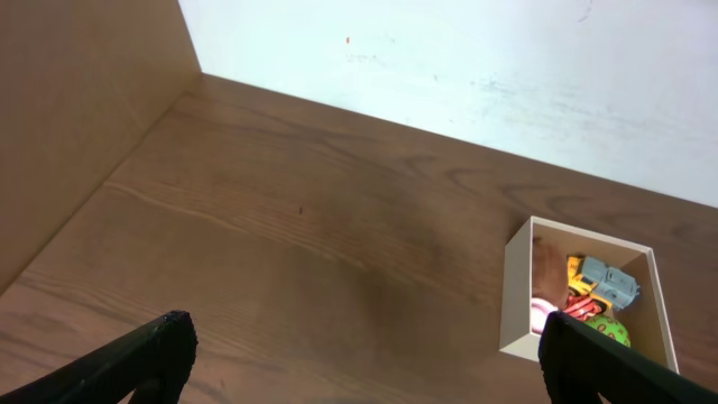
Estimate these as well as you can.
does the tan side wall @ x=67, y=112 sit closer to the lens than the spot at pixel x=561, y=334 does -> No.
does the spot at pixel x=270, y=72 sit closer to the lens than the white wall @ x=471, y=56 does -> No.
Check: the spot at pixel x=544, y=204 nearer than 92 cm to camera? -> Yes.
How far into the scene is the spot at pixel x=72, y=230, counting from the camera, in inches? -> From the lens, the spot at pixel x=72, y=230 is about 24.0 in away.
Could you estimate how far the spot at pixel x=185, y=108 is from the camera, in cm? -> In this image, the depth of the spot at pixel x=185, y=108 is roughly 78.6 cm.
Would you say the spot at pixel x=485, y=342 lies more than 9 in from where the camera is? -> Yes.
